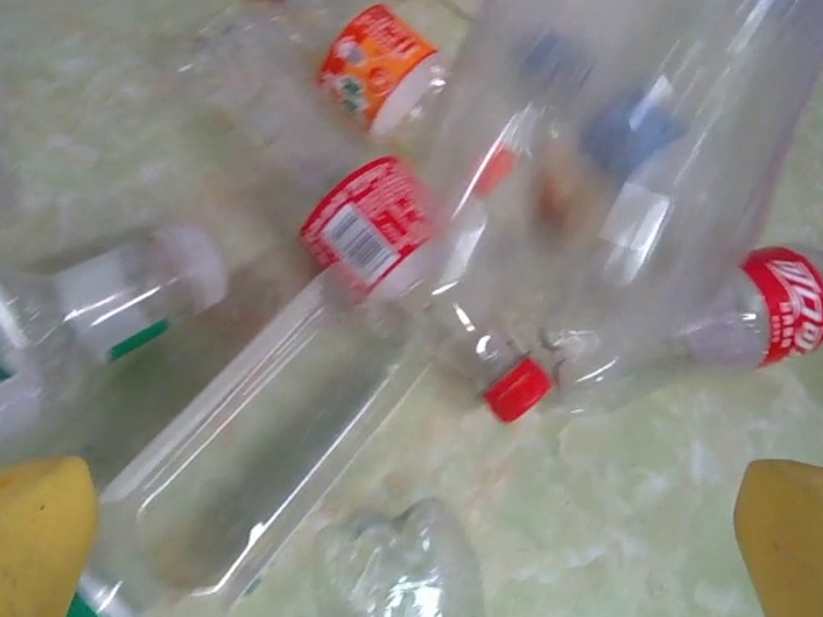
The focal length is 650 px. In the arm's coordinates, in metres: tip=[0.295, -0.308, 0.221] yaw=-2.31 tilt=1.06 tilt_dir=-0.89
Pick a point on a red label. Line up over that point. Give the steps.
Red label: at (364, 229)
Spot straight below the gripper: (284, 560)
Offset right in the image ~ 0.015 m
Offset up in the image ~ 0.127 m
Image right, in the arm's axes = (cos(yaw), sin(yaw)) = (cos(-2.31), sin(-2.31)) = (-0.674, -0.739)
Image up, in the arm's axes = (-sin(yaw), cos(yaw)) = (0.739, -0.674)
Move = offset right * image right + offset up * image up = 0.015 * (-0.674, -0.739) + 0.127 * (0.739, -0.674) = (0.084, -0.097) m
Target = tip + move = (0.295, -0.308) + (0.084, -0.097) = (0.379, -0.405) m
Length of the move = sqrt(0.084**2 + (-0.097)**2) = 0.128 m
Lined up before the move (within 0.02 m)? 0.128 >= 0.02, so no
